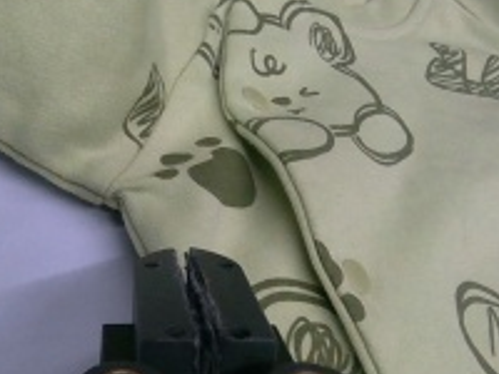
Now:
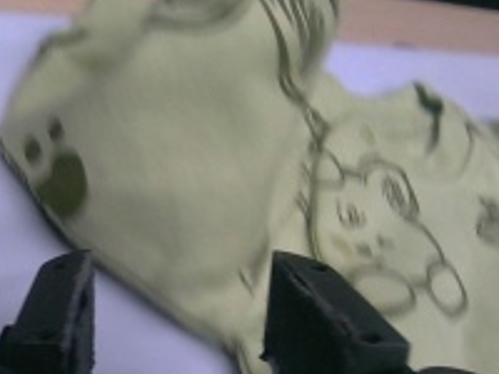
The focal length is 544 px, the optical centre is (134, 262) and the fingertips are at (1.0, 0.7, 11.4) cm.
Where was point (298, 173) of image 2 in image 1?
[202, 20]
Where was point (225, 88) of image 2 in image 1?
out of view
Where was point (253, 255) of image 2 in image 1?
[136, 103]
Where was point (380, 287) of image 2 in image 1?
[296, 135]
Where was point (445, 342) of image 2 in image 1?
[374, 189]
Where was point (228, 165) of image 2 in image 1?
out of view
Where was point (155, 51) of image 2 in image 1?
out of view
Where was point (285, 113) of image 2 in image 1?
out of view
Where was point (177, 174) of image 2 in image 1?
[19, 5]
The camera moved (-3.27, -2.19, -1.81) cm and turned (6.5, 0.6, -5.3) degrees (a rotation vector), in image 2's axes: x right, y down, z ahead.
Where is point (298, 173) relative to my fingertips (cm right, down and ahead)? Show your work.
Match in image 1: (202, 20)
Lens distortion: small
Corrected for the turn = (202, 20) rotated by (-6.5, -0.6, 5.3) degrees = (212, 97)
Shift in x = 212 - 298 = -86 px
Pixels from centre = 212 - 134 = 78 px
Depth = (focal length * move right - pixels from centre * move ahead) / shift = (544 * (-3.27) - 78 * (-1.81)) / (-86) = (-1778.88 - (-141.18)) / (-86) = -1637.7 / (-86) = 19.0 cm
Right of the camera = (x - centre x) * depth / focal length = (298 - 134) * 19.0 / 544 = 5.7 cm
Down from the camera = (y - centre y) * depth / focal length = (173 - 262) * 19.0 / 544 = -3.1 cm
From the fingertips = (right, down, depth) - fingertips = (5.7, -3.1, 19.0) - (1.0, 0.7, 11.4) = (4.7, -3.8, 7.6) cm
Would the fingertips close on that exact spot? no
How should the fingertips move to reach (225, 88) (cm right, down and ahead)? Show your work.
Match in image 1: out of view, so can't triangulate
Depth ~ 13.7 cm
Right of the camera = (x - centre x) * depth / focal length = (225 - 134) * 13.7 / 544 = 2.3 cm
Down from the camera = (y - centre y) * depth / focal length = (88 - 262) * 13.7 / 544 = -4.4 cm
From the fingertips = (right, down, depth) - fingertips = (2.3, -4.4, 13.7) - (1.0, 0.7, 11.4) = (1.3, -5.1, 2.3) cm
Would the fingertips close on that exact spot? no
